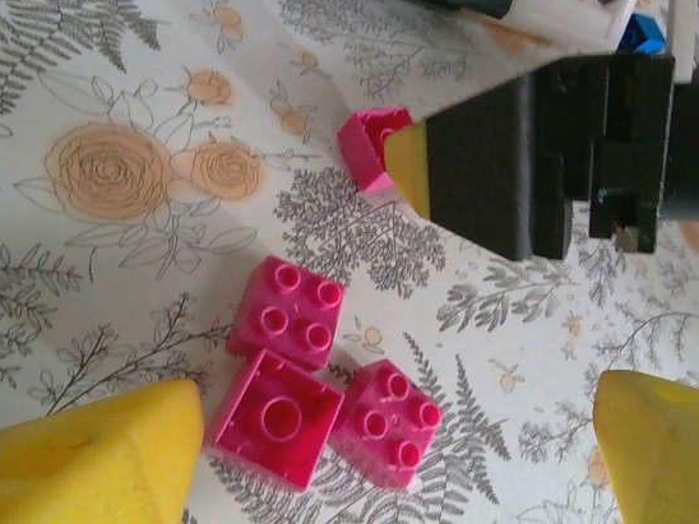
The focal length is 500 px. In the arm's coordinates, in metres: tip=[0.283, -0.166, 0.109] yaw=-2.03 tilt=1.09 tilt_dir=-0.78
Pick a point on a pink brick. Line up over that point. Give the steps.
Pink brick: at (272, 425)
Going straight down, the gripper lands at: (271, 443)
Offset right in the picture ≈ 0.000 m
Offset up in the picture ≈ 0.006 m
Picture right, in the arm's axes = (cos(yaw), sin(yaw)) = (cos(-2.03), sin(-2.03)) = (-0.443, -0.896)
Picture up, in the arm's axes = (-sin(yaw), cos(yaw)) = (0.896, -0.443)
Move = offset right × picture right + offset up × picture up = 0.000 × (-0.443, -0.896) + 0.006 × (0.896, -0.443) = (0.005, -0.003) m
New position = tip + move = (0.283, -0.166) + (0.005, -0.003) = (0.288, -0.169) m
Distance to move = √(0.005² + (-0.003)²) = 0.006 m
Lined up to begin with (within 0.02 m)? 0.006 < 0.02, so yes
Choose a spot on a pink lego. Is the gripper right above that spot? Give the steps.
Pink lego: at (388, 422)
Going straight down, the gripper lands at: (271, 443)
Offset right in the picture ≈ 0.042 m
Offset up in the picture ≈ 0.010 m
Picture right, in the arm's axes = (cos(yaw), sin(yaw)) = (cos(-2.03), sin(-2.03)) = (-0.443, -0.896)
Picture up, in the arm's axes = (-sin(yaw), cos(yaw)) = (0.896, -0.443)
Move = offset right × picture right + offset up × picture up = 0.042 × (-0.443, -0.896) + 0.010 × (0.896, -0.443) = (-0.010, -0.042) m
New position = tip + move = (0.283, -0.166) + (-0.010, -0.042) = (0.273, -0.208) m
Distance to move = √((-0.010)² + (-0.042)²) = 0.043 m
Lined up (within 0.02 m)? 0.043 ≥ 0.02, so no
